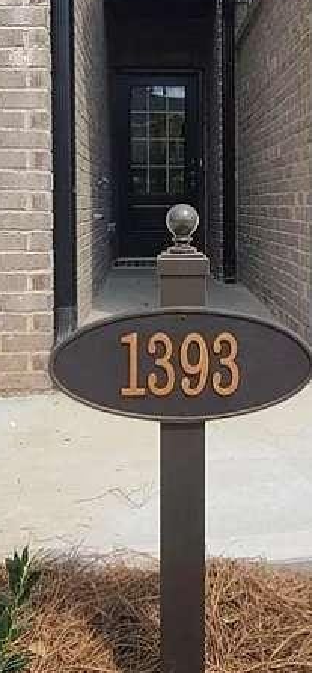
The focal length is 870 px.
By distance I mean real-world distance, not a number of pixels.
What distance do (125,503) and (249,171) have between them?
5325 millimetres

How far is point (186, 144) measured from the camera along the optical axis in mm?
10334

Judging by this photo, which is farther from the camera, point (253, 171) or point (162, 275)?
point (253, 171)

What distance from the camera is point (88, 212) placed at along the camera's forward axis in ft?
19.3

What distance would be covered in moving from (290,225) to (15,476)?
302 centimetres

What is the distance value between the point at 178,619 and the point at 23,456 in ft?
5.20

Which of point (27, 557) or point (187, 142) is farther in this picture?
point (187, 142)

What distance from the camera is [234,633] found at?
2029mm

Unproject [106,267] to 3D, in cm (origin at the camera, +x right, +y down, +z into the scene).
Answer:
(-49, -70, 867)

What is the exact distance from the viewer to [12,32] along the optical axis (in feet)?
12.7

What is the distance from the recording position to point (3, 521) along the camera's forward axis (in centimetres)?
261

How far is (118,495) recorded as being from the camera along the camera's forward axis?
278 centimetres

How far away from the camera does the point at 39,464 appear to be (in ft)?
10.3

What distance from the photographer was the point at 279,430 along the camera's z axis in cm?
346

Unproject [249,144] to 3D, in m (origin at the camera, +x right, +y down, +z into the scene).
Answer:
(0.83, -1.71, 7.56)

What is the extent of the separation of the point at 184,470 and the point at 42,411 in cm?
220

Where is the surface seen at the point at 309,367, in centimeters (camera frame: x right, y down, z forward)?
(30, 6, 166)

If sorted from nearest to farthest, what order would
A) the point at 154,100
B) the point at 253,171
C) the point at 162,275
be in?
the point at 162,275 < the point at 253,171 < the point at 154,100

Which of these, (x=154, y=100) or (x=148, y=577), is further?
(x=154, y=100)

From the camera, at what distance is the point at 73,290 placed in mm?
4227

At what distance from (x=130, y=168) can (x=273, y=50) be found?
4524mm

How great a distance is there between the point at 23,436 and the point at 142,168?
7390mm

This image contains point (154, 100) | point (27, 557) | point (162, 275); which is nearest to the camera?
point (162, 275)
